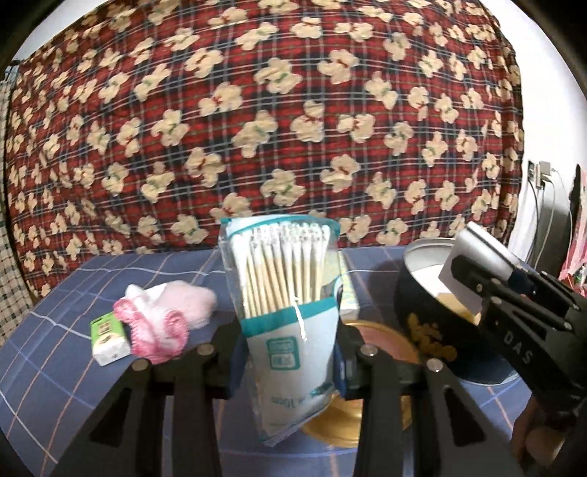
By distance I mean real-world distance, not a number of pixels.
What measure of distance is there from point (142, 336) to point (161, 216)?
0.292 meters

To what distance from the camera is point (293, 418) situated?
0.079 meters

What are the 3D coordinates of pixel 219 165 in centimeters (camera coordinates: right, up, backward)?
(-12.0, 15.2, -36.6)

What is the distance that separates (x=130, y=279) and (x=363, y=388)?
423mm

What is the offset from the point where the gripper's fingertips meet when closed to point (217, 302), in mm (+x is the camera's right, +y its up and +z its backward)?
(-98, -37, -169)

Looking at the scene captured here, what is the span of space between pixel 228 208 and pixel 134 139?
243 millimetres

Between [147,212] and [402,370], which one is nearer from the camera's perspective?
[402,370]

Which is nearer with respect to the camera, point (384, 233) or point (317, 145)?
point (317, 145)

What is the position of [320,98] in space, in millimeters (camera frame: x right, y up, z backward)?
(57, 265, -322)

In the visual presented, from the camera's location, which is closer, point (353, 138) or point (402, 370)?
point (402, 370)

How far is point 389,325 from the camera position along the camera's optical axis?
246mm

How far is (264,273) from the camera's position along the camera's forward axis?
3.92 inches

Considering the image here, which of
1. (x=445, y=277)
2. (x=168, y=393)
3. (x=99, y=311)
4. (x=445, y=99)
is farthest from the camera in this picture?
(x=445, y=99)

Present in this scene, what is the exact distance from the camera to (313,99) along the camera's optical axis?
0.322m

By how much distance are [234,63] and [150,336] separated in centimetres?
42.3

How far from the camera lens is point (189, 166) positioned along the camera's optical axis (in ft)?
1.172

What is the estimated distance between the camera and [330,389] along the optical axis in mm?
84

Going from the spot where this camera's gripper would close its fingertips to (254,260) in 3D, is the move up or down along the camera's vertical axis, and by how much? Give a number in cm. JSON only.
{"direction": "up", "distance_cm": 3.0}

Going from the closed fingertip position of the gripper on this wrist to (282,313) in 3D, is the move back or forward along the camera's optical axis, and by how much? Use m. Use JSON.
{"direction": "back", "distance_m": 0.041}

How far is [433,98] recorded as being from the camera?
327 mm

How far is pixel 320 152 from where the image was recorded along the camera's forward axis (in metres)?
0.371

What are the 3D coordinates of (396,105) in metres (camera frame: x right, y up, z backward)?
(0.216, 0.286, -0.335)

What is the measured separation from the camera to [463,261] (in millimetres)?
126

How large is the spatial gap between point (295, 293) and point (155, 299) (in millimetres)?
237

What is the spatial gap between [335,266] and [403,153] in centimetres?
41.0

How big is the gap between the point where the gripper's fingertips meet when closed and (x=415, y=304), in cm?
16.3

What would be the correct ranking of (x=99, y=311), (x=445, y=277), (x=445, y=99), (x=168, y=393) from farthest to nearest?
(x=445, y=99) > (x=99, y=311) > (x=445, y=277) > (x=168, y=393)
